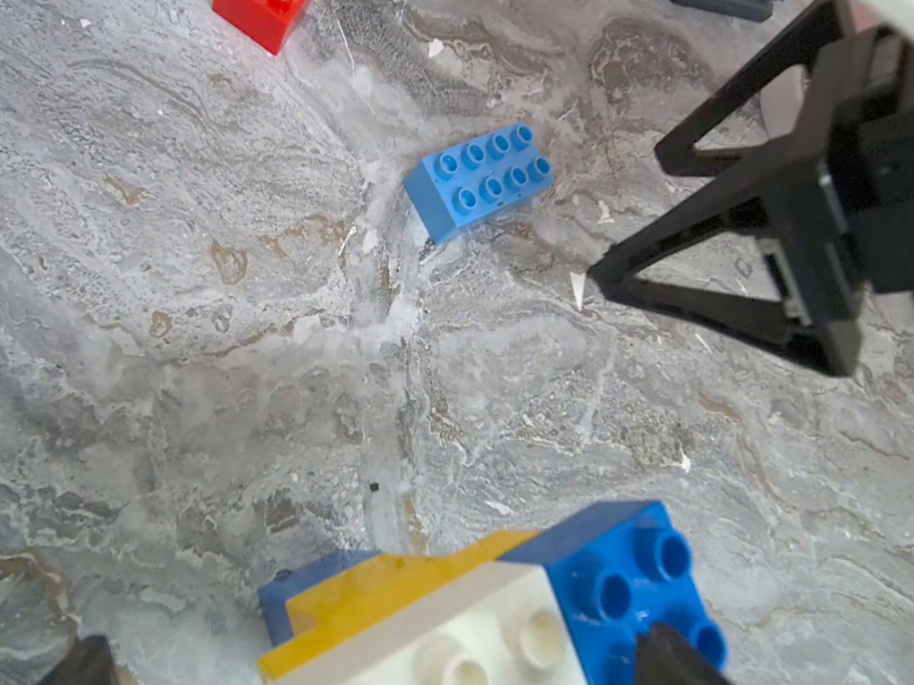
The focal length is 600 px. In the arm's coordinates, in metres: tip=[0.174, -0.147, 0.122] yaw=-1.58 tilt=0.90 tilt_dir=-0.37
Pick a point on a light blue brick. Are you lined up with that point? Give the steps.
Light blue brick: at (485, 174)
Going straight down, the gripper lands at: (234, 602)
Offset right in the picture ≈ 0.093 m
Offset up in the picture ≈ 0.157 m
Picture right, in the arm's axes = (cos(yaw), sin(yaw)) = (cos(-1.58), sin(-1.58)) = (-0.009, -1.000)
Picture up, in the arm's axes = (-sin(yaw), cos(yaw)) = (1.000, -0.009)
Move = offset right × picture right + offset up × picture up = 0.093 × (-0.009, -1.000) + 0.157 × (1.000, -0.009) = (0.156, -0.094) m
New position = tip + move = (0.174, -0.147) + (0.156, -0.094) = (0.330, -0.241) m
Distance to move = √(0.156² + (-0.094)²) = 0.182 m
Lined up (within 0.02 m)? 0.182 ≥ 0.02, so no
